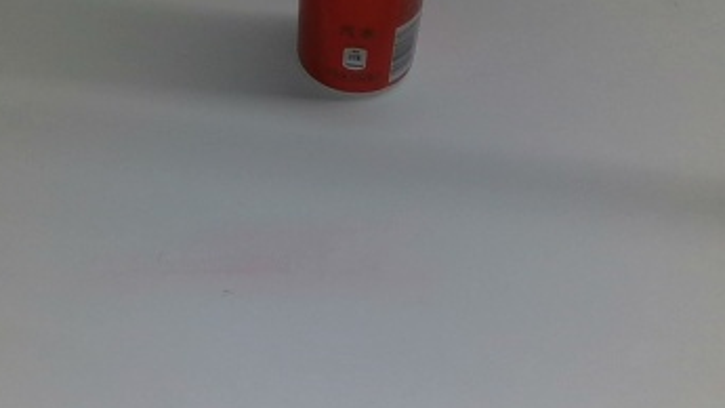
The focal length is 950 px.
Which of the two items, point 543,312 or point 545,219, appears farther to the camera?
point 545,219

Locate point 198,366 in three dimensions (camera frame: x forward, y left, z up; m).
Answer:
(0.367, 0.064, -0.064)

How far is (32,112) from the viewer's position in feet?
1.431

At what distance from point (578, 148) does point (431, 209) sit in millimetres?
82

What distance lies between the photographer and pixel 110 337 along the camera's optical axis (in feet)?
1.217

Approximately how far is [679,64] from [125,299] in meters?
0.303

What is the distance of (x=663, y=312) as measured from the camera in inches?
15.94

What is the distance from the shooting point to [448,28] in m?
0.496

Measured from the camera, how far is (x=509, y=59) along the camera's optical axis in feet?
1.596

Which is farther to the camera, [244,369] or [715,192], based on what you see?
[715,192]

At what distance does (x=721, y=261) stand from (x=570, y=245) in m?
0.066

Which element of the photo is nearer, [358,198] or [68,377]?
[68,377]

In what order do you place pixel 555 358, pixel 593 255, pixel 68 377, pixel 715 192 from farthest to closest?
pixel 715 192
pixel 593 255
pixel 555 358
pixel 68 377

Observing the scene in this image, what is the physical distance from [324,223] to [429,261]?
1.91 inches

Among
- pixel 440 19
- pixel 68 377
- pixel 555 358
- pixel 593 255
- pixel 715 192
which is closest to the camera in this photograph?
pixel 68 377

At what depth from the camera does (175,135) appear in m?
0.437

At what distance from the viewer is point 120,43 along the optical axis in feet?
1.538

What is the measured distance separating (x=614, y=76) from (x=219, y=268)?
0.741 ft

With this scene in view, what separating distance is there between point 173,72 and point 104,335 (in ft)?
0.482

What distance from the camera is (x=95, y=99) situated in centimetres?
44.5

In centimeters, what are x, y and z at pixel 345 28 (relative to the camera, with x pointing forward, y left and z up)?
(42.3, 0.8, 7.8)

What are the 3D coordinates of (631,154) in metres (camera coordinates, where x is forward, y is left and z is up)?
(0.456, -0.126, 0.023)

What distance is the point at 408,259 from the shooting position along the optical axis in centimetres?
40.7
